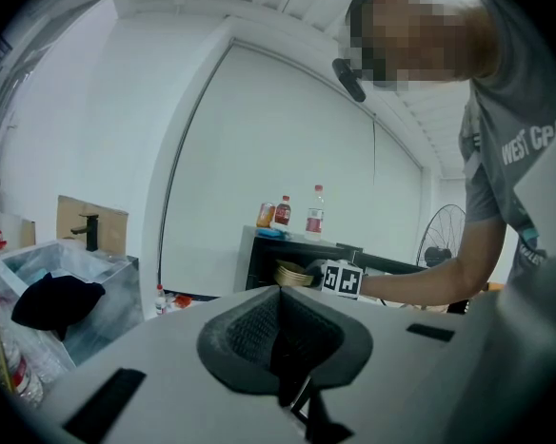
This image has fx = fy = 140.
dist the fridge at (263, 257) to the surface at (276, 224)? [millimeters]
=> Just about 140 millimeters.
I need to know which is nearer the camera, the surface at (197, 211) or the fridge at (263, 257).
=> It looks like the fridge at (263, 257) is nearer.
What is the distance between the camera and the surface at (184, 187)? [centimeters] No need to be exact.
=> The depth is 79 centimeters.
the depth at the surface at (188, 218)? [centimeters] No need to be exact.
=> Looks like 82 centimeters.
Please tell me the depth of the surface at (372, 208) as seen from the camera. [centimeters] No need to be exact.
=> The surface at (372, 208) sits about 135 centimeters away.
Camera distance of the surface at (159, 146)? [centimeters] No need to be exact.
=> Around 54 centimeters.
